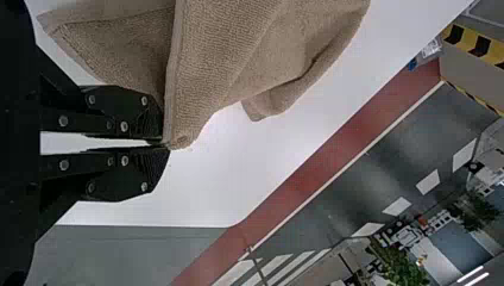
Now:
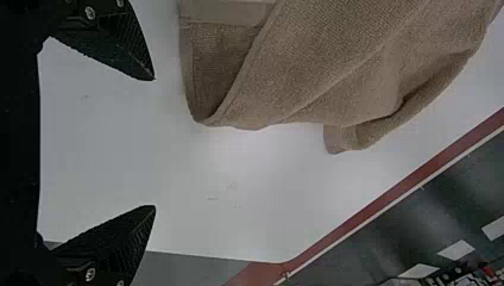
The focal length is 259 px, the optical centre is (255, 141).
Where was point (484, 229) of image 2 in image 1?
[418, 185]
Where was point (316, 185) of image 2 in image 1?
[251, 137]
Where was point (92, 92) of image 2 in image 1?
out of view
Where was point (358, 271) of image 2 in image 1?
[316, 236]
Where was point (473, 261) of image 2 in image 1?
[410, 214]
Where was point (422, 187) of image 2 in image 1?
[367, 153]
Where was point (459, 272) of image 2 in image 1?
[400, 225]
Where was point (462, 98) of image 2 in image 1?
[380, 40]
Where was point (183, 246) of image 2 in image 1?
[113, 215]
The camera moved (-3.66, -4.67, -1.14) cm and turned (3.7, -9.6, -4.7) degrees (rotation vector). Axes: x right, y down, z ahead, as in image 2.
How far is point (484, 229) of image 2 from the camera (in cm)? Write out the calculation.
Match in image 1: (418, 185)
Lens distortion: small
With the camera's turn undone = (418, 185) rotated by (-3.7, 9.6, 4.7) degrees = (484, 227)
Shift in y = 227 − 229 = -2 px, too small to triangulate
Estimated depth ≈ 500.8 cm
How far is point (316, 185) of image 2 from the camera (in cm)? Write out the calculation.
Match in image 1: (251, 137)
Lens distortion: small
With the camera's turn undone = (251, 137) rotated by (-3.7, 9.6, 4.7) degrees = (294, 155)
Shift in y = 155 − 185 = -30 px
Pixels from centre = 155 − 141 = 14 px
Depth = (focal length × move down − pixels from centre × move ahead) / shift = (259 × (-4.67) − 14 × (-1.14)) / (-30) = (-1209.53 − (-15.96)) / (-30) = -1193.57 / (-30) = 39.8 cm
